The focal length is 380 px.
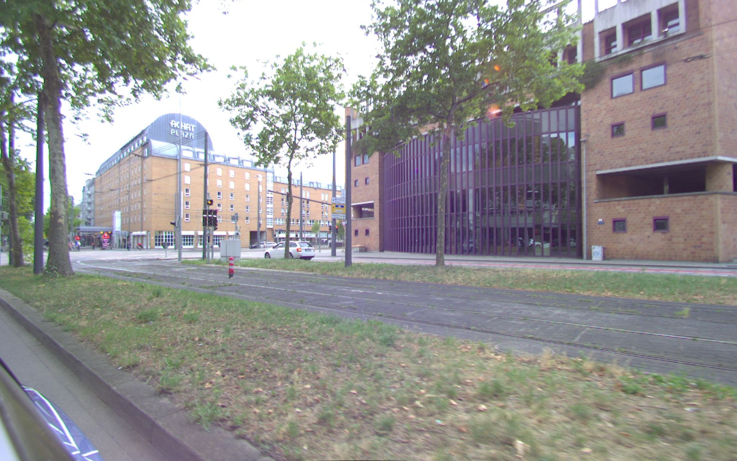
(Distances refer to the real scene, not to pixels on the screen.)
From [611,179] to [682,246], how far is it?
22.5 feet

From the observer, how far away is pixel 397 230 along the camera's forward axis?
42407 mm

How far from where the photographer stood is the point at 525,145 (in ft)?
102

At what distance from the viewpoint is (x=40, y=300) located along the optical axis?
8091mm

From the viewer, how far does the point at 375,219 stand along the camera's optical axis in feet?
160

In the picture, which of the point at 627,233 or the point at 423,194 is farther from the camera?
the point at 423,194

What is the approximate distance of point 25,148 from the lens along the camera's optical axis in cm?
1949

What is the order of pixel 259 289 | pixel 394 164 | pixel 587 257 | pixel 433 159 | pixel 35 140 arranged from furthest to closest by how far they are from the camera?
pixel 394 164, pixel 433 159, pixel 587 257, pixel 35 140, pixel 259 289

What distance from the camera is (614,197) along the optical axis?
1134 inches

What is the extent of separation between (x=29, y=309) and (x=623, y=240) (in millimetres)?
31184

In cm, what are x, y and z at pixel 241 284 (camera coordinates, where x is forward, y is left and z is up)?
(1336, 423, -186)

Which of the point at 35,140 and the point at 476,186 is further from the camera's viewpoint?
the point at 476,186

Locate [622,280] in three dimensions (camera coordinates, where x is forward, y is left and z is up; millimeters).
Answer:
(10787, -7319, -1394)

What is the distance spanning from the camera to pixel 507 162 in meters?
32.8

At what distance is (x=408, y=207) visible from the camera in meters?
39.7

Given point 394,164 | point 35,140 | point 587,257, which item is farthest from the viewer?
point 394,164

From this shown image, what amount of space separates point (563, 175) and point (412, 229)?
14.6 m

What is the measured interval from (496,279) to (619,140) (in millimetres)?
21326

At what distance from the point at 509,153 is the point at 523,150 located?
1.05m

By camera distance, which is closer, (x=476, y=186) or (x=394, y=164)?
(x=476, y=186)

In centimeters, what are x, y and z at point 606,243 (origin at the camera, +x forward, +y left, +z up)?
(2746, -1749, -98)

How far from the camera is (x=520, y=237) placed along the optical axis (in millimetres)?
31274

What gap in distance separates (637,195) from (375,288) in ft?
93.3
